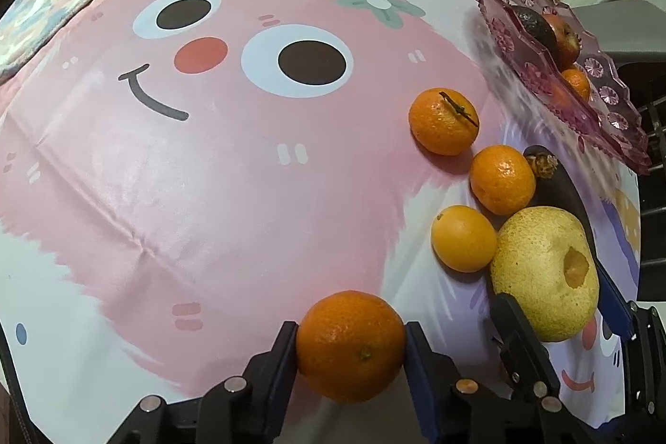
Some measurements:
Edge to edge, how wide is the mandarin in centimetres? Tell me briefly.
Looks like 4.1 cm.
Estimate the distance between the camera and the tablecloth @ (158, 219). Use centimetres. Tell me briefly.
That's 11.7 cm.
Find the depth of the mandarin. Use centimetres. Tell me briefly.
The depth is 10.0 cm.
